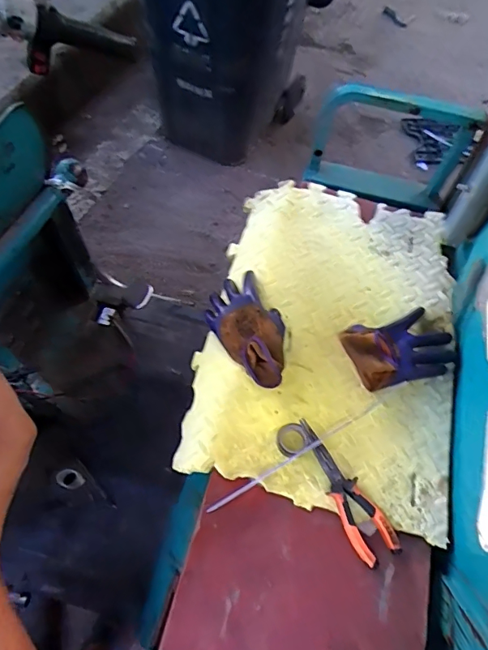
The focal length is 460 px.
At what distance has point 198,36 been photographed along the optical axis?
4.621 ft

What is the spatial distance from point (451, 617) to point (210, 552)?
0.302 m

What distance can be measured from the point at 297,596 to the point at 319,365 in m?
0.308

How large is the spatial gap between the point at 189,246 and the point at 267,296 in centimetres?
90.3

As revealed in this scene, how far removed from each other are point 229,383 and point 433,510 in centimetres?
32.4

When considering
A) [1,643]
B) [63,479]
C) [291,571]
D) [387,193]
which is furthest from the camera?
[387,193]

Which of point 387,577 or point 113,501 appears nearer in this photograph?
point 387,577

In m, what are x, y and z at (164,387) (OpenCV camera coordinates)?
(-0.194, 0.153, 1.131)

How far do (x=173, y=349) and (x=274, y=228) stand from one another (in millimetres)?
498

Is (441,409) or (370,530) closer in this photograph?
(370,530)

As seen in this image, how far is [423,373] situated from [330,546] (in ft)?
0.940

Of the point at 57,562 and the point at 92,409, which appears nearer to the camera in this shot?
the point at 57,562

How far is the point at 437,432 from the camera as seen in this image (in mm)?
672

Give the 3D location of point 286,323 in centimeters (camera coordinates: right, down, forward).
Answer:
(6.9, -0.2, 75.7)

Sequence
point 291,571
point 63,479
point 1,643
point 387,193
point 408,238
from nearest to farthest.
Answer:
point 1,643 < point 291,571 < point 63,479 < point 408,238 < point 387,193

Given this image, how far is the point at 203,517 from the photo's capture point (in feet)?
1.971

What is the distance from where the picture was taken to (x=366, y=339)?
681mm

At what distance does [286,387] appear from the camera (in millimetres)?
686

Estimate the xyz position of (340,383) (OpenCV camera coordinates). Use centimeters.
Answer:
(14.4, 8.7, 69.0)

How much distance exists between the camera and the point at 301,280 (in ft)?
2.627

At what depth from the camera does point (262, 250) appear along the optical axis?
0.857 m

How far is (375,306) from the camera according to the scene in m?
0.778

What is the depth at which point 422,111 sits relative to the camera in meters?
0.811
